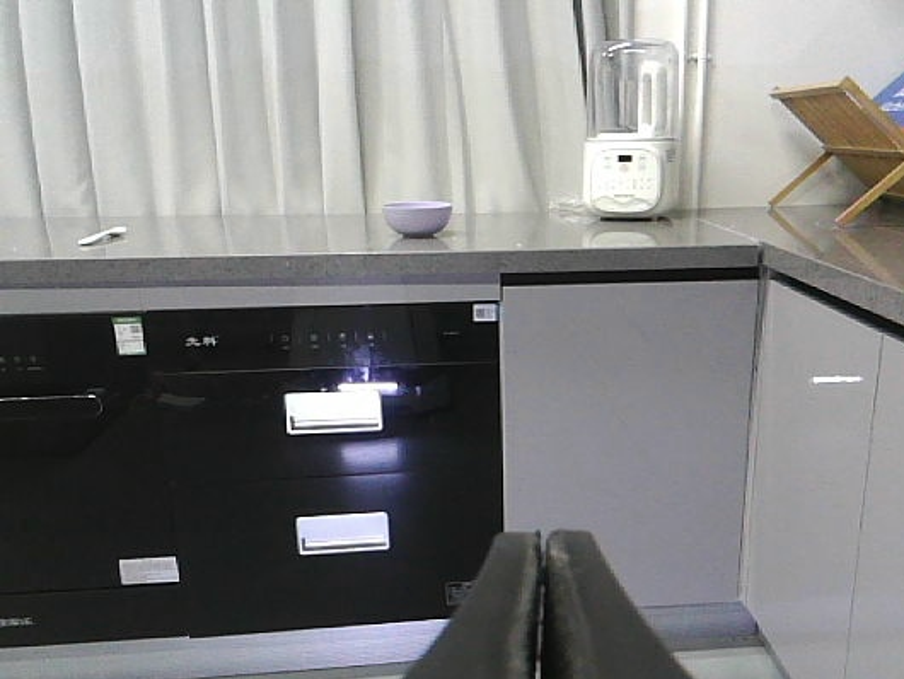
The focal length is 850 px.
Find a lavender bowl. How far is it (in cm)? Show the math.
Pixel: (418, 217)
Endpoints: (384, 220), (449, 220)
Span in pixels = 449 - 384 = 65 px
Real span ≈ 11.7 cm
Distance = focal length · real span / span in pixels = 850 · 11.7 / 65 = 153.0 cm
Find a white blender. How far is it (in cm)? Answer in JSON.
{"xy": [631, 128], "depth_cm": 182.3}
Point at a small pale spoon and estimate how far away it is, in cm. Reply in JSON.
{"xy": [104, 234], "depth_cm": 157.8}
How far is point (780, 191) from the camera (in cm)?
207.3
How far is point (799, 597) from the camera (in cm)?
138.5
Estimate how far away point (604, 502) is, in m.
1.60
